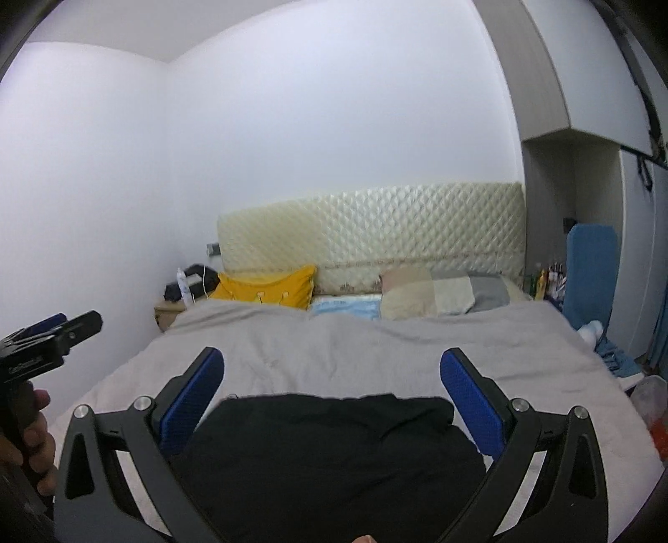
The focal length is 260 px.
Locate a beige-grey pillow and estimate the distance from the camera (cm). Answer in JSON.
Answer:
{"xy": [443, 293], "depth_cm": 99.5}

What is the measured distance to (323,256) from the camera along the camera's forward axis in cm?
135.9

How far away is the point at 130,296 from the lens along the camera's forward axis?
4.168 feet

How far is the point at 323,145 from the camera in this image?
1.259 m

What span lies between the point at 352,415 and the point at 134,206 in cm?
175.8

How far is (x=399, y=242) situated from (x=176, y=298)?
142.4 cm

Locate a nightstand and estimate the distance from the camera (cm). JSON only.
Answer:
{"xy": [171, 311], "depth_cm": 139.1}

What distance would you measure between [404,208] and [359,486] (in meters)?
1.154

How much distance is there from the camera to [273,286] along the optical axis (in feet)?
4.362

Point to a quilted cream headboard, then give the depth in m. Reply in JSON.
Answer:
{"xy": [376, 226], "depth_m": 1.248}

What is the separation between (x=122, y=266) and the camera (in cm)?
122.1

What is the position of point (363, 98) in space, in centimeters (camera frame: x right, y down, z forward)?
(17.4, -94.4, 112.3)

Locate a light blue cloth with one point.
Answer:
(347, 307)

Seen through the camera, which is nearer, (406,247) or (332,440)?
(332,440)

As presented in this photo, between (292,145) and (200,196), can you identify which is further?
(200,196)

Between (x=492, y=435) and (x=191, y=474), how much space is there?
1.504ft

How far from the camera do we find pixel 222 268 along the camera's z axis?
171.3cm

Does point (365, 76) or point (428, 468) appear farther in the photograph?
point (365, 76)

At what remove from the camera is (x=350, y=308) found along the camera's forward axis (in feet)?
3.761

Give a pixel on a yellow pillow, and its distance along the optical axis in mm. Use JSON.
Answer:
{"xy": [267, 288], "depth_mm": 1331}

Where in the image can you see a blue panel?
[589, 272]

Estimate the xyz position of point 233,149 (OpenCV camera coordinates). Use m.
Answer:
(-0.613, -0.798, 1.396)

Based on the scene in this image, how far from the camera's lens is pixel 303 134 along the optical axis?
4.157ft
